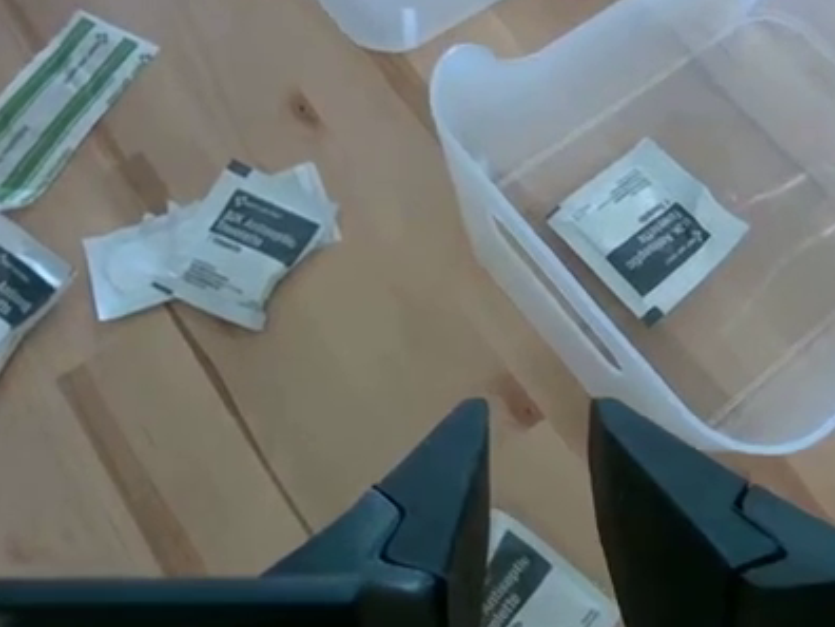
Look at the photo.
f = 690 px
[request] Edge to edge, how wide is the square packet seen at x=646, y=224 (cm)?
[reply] 5.6 cm
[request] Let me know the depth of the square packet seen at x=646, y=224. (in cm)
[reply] 25.5 cm
